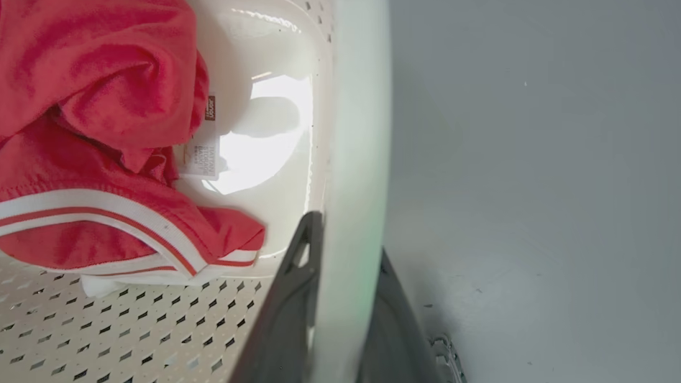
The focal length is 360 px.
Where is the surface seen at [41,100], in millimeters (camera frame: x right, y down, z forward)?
(-152, -46, 172)

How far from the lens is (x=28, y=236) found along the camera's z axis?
175 mm

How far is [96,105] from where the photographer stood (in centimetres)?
18.3

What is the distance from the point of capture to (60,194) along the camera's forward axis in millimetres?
179

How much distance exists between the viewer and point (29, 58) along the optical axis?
0.17m

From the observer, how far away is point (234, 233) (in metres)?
0.23

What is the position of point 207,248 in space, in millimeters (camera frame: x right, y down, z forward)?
(-84, 36, 219)

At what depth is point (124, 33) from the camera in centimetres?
18.1

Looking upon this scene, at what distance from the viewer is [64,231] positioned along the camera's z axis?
0.18m

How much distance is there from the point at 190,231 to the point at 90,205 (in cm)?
5.4

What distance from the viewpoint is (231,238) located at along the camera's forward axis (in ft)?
0.76

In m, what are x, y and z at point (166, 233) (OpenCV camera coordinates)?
(-0.103, 0.025, 0.204)

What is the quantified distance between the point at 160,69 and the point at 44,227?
10.4 cm

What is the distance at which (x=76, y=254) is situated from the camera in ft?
0.63
